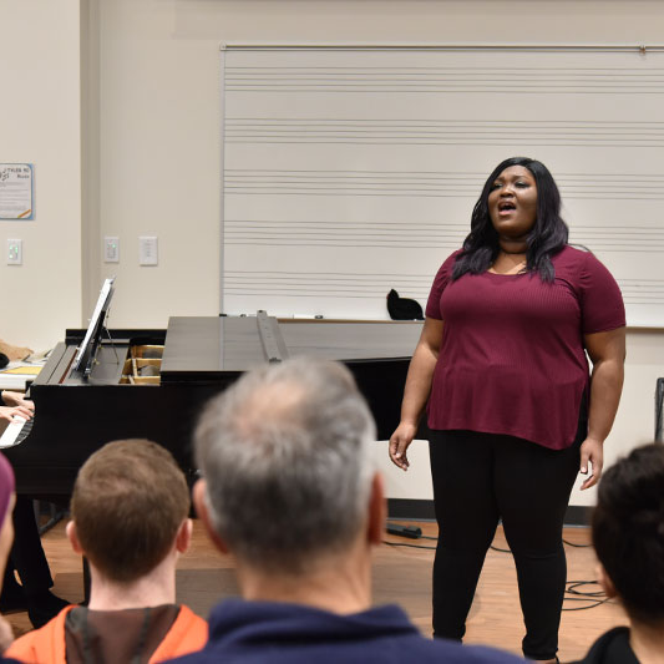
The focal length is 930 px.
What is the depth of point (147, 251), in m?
4.594
